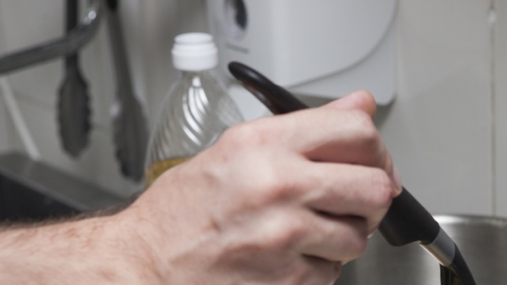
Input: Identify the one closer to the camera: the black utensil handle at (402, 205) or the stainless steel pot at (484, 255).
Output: the black utensil handle
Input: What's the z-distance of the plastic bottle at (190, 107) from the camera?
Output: approx. 1.226 m
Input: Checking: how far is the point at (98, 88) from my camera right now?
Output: approx. 1.611 m
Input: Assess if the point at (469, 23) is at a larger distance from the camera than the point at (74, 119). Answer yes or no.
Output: no
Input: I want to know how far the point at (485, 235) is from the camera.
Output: approx. 1.093 m
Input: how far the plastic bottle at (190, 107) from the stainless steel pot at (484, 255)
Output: approx. 0.295 m
